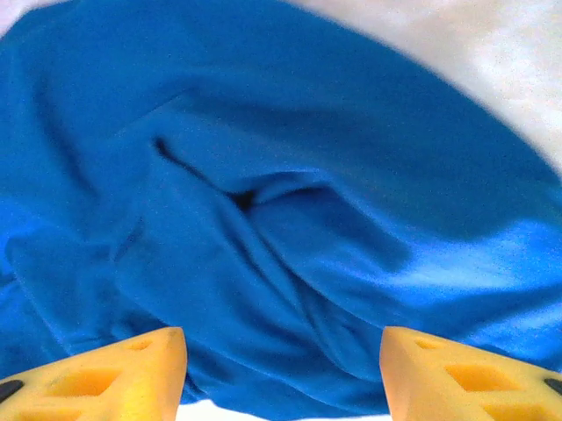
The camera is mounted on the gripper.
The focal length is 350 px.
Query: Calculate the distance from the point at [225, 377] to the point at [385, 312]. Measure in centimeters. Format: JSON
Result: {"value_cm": 12.3}
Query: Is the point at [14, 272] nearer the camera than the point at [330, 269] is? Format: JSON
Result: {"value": false}
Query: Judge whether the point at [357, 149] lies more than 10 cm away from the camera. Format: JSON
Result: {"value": true}
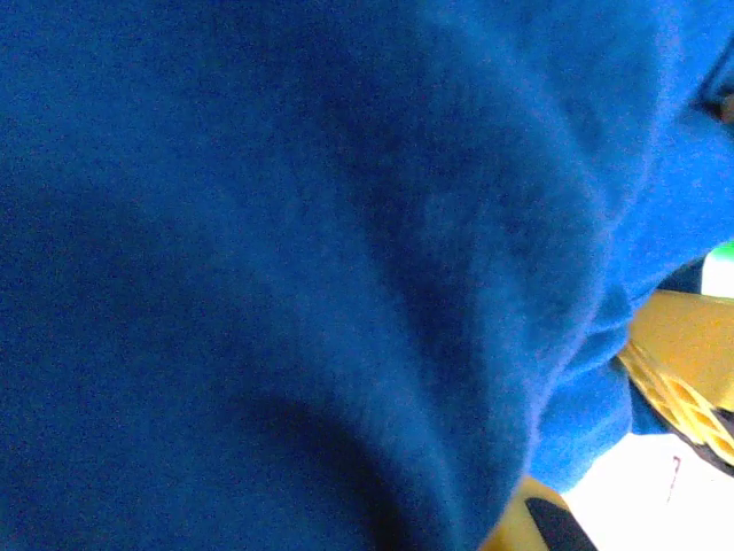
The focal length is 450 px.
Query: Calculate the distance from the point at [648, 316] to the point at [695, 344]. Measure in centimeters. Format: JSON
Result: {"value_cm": 1.5}
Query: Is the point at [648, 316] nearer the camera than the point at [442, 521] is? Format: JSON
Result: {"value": false}
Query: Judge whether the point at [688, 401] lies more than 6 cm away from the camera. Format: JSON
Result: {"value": true}
